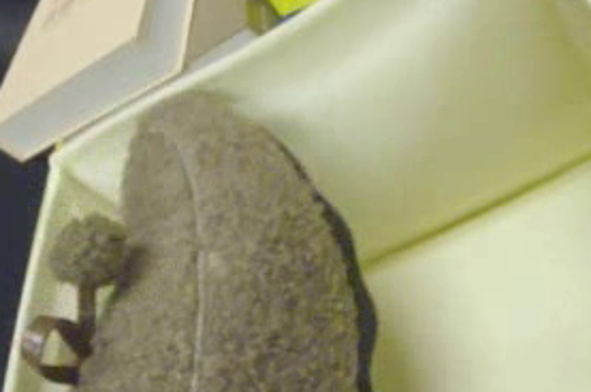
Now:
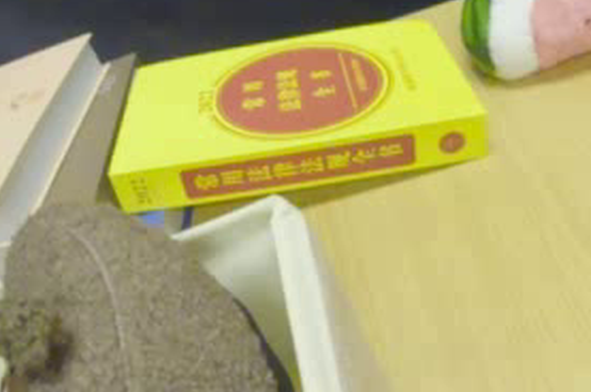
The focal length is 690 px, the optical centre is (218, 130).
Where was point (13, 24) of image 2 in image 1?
out of view
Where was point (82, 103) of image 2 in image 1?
out of view
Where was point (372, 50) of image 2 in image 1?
out of view
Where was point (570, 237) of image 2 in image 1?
out of view
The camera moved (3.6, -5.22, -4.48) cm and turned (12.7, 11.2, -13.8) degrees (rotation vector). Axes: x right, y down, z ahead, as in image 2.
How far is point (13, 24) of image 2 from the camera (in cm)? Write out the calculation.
Same point in image 1: out of view, so can't triangulate
Depth ≈ 82.1 cm
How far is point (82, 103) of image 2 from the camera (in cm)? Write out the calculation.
Same point in image 1: out of view, so can't triangulate
Depth ≈ 57.4 cm
